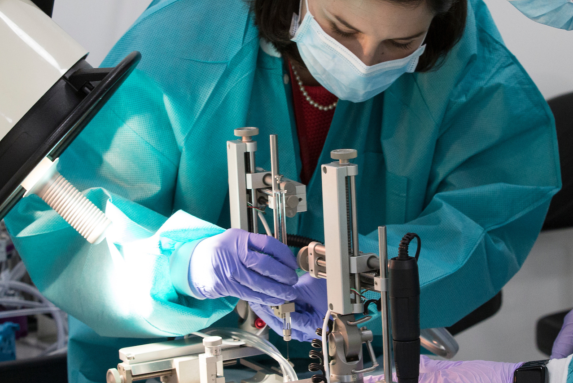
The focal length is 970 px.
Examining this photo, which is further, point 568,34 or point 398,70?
point 568,34

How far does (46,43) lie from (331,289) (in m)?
0.41

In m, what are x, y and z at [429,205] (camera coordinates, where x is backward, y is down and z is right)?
(-1.56, 0.02, 0.23)

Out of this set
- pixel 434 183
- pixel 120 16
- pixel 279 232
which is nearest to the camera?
pixel 279 232

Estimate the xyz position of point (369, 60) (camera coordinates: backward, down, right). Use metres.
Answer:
(-1.39, -0.19, 0.12)

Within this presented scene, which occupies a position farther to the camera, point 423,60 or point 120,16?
point 120,16

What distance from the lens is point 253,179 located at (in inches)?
50.1

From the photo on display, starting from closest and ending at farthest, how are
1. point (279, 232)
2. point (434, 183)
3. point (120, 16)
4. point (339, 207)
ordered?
point (339, 207), point (279, 232), point (434, 183), point (120, 16)

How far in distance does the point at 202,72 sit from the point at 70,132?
0.46 metres

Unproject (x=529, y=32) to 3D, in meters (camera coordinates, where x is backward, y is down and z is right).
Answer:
(-2.80, -0.46, 0.71)

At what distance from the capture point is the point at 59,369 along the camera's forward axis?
1895mm

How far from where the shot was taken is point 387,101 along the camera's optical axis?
1567mm

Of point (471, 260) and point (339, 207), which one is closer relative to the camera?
point (339, 207)

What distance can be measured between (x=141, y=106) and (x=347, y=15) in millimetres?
337

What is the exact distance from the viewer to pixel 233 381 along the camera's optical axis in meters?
1.35

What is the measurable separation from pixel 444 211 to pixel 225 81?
392 mm

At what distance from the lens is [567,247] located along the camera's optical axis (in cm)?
300

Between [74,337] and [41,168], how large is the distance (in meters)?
0.58

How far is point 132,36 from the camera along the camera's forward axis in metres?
1.48

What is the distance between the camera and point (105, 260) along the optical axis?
136cm

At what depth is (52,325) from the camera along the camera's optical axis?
2.24 metres

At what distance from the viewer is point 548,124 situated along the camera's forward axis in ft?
5.24

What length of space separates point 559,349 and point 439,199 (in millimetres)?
290
